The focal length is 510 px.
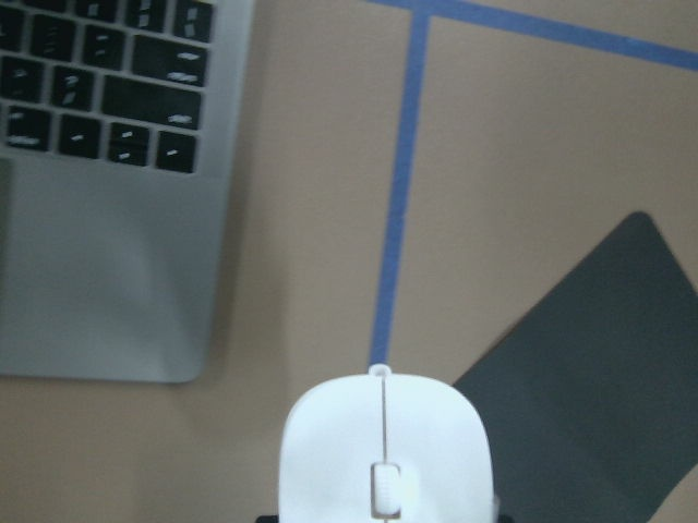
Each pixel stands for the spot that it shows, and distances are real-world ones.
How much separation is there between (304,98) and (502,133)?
4.15 inches

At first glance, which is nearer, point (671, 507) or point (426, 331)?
point (426, 331)

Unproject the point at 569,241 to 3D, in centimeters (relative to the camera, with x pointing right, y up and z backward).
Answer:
(12.4, 1.2, -28.3)

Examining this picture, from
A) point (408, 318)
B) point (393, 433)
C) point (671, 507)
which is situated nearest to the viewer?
point (393, 433)

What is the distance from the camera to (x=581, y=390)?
0.30 meters

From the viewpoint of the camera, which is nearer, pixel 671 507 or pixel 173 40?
pixel 173 40

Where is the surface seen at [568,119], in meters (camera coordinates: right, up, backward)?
(0.120, 0.079, -0.275)

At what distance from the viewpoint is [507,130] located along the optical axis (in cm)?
26.7

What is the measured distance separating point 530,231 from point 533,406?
100mm

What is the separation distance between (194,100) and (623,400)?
0.29 meters

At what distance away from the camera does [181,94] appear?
0.718 feet

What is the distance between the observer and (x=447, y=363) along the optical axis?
0.896ft

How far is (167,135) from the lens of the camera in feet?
0.72

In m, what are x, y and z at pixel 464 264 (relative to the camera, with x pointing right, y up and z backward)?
(0.061, 0.000, -0.269)

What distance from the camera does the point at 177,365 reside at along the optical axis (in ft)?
0.76

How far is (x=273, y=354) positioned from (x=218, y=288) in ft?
0.14

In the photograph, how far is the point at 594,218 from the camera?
0.937ft

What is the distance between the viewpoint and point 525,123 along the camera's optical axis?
0.27 metres

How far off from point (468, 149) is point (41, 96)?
0.20 metres

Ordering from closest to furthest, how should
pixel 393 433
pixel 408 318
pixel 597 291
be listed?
pixel 393 433, pixel 408 318, pixel 597 291

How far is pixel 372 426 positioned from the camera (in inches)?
5.10

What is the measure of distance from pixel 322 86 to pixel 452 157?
0.07 meters

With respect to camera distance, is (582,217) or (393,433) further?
(582,217)
